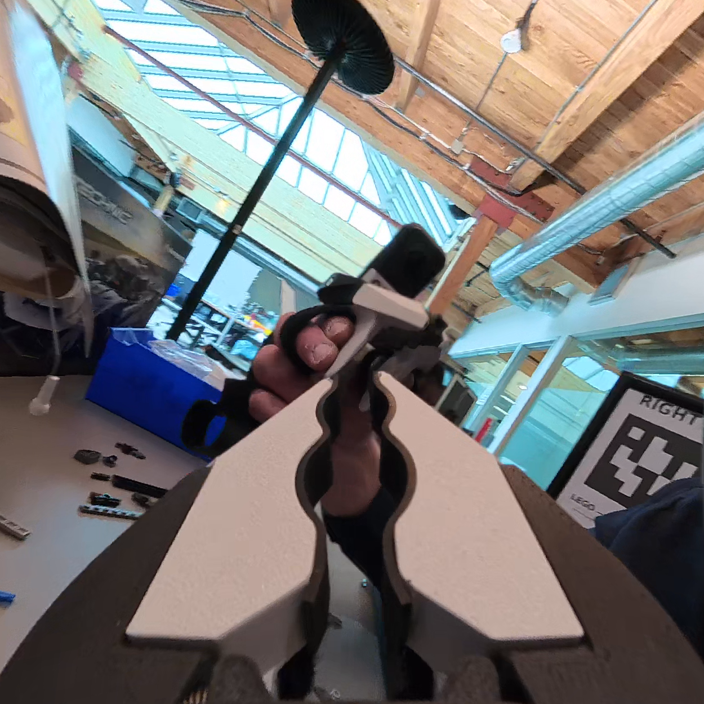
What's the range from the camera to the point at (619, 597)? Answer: 2.4in
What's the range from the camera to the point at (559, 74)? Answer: 135.6in
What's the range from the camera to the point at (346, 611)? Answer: 17.3in
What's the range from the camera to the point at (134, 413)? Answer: 24.3in
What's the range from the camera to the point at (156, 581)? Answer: 2.6in
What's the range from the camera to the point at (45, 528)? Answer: 12.5in
